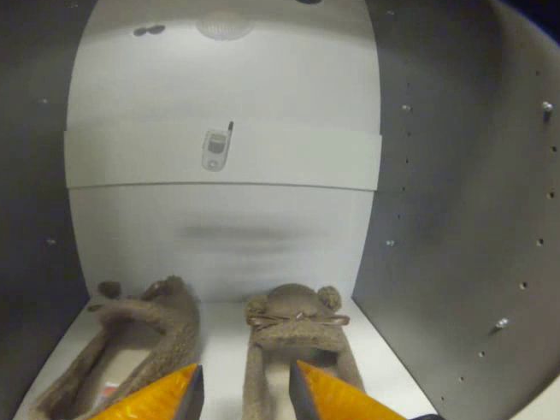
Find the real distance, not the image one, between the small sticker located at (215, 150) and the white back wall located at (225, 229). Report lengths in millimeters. I'd say 96mm.
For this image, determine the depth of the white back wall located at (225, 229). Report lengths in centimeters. The camera is 29.0cm from the white back wall located at (225, 229).
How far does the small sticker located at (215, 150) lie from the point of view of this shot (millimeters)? The small sticker located at (215, 150) sits about 272mm away.
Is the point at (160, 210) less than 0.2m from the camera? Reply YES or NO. NO
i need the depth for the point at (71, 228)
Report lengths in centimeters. The depth is 24.7cm.
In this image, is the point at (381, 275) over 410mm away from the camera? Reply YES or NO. NO
